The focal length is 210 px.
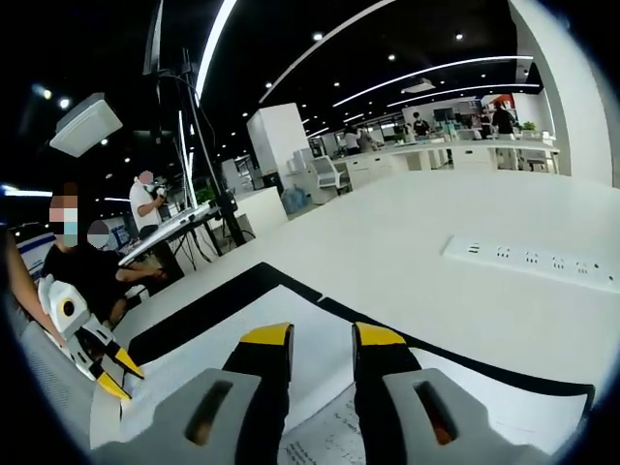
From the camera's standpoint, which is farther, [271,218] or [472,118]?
[472,118]

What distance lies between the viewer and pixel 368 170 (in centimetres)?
252.1

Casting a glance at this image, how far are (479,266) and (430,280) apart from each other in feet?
0.207

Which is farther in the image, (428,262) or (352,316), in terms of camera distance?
(428,262)

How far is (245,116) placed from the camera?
416.4 centimetres

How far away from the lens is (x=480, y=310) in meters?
0.128

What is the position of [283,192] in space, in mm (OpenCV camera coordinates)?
(-740, -927, 4150)

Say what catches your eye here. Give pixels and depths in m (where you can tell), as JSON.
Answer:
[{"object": "folder", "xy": [223, 291], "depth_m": 0.307}, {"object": "blank page", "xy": [184, 369], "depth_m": 0.151}, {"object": "power strip", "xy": [528, 262]}]

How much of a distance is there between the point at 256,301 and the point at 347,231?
0.217 meters

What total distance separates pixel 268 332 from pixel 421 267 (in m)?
0.192

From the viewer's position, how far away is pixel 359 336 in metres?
0.093

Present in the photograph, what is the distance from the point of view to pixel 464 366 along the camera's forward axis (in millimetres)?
93

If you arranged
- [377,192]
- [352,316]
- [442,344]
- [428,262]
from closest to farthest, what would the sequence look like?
[442,344] < [352,316] < [428,262] < [377,192]

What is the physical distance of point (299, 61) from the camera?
249.0 cm

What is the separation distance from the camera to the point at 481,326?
113 millimetres

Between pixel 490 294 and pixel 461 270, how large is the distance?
0.051m

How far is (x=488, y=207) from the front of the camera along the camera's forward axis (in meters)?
0.284

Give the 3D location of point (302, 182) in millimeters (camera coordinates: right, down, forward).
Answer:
(-316, -1057, 3890)
